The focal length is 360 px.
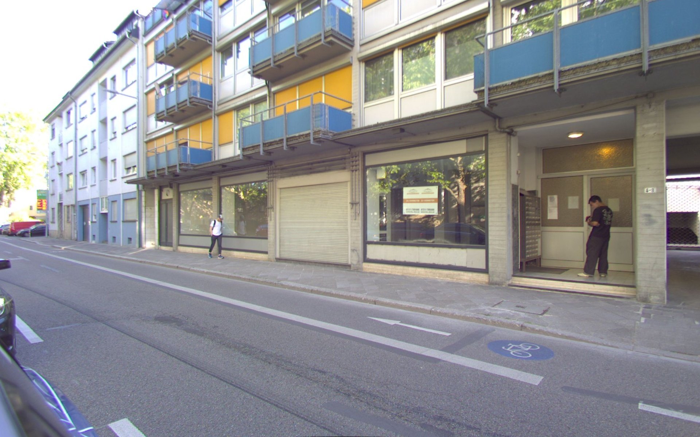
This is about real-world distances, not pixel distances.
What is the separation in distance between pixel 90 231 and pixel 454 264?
98.9 feet

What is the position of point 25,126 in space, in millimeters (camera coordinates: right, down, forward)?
(-67791, -18877, 77322)

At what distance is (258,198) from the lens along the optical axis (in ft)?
72.3

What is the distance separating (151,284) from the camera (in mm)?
9547

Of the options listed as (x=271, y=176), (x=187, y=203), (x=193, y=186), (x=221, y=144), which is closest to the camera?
(x=271, y=176)

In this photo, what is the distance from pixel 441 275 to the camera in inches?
347

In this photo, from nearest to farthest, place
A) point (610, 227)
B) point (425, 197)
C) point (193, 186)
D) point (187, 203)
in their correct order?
point (610, 227), point (425, 197), point (193, 186), point (187, 203)

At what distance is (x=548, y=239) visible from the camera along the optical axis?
9.45 meters

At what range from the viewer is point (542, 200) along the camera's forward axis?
31.1 feet

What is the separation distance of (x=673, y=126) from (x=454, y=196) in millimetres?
8644

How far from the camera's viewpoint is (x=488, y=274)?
318 inches

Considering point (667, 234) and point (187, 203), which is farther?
point (187, 203)

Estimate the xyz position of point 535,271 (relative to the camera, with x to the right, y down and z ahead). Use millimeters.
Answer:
(4450, 1220, 8468)

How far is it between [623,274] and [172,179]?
716 inches

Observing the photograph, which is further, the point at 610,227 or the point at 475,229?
the point at 475,229

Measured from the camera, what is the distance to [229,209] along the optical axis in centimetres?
1608

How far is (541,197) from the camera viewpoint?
9.36 m

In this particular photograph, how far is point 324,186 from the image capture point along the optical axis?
11518 mm

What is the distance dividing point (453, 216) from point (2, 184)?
102710 mm

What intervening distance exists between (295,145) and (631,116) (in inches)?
301

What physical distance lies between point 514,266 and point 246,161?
9.24 m

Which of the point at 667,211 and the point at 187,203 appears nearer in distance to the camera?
the point at 667,211

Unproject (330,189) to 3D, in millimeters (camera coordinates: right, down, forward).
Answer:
(-451, -860, 11376)
